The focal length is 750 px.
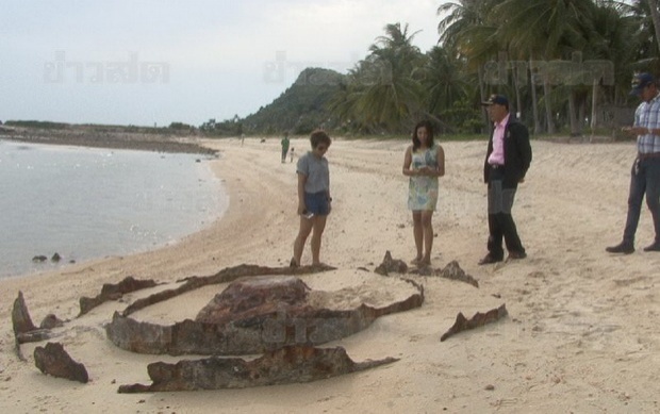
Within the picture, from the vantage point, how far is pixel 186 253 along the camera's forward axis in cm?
1190

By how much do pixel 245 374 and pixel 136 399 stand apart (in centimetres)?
57

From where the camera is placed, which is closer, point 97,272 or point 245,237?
point 97,272

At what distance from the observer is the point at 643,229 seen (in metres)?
7.96

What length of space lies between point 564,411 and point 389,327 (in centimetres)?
144

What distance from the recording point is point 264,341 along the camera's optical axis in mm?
4441

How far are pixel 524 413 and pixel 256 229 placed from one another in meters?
10.8

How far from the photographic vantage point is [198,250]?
12.1 metres

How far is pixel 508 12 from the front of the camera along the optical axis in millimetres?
29172

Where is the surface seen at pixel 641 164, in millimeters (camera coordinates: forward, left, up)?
(6664, -2758, 377)

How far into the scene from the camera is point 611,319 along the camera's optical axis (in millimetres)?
4711

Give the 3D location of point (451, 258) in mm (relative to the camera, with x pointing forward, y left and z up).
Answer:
(8031, -1301, -545)

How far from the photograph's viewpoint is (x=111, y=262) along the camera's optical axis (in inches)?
462

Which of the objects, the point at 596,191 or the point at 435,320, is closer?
the point at 435,320

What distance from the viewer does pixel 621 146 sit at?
19781 millimetres

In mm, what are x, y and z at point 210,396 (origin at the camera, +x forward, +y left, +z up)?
(3906, 622, -984)

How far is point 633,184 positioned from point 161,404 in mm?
4798

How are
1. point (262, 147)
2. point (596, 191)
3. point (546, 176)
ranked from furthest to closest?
point (262, 147) > point (546, 176) > point (596, 191)

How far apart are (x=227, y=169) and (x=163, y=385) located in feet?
98.5

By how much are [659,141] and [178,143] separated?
72.0 m

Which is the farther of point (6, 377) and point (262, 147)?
point (262, 147)

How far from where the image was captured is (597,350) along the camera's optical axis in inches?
161

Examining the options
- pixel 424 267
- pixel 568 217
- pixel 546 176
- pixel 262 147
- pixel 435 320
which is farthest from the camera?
pixel 262 147
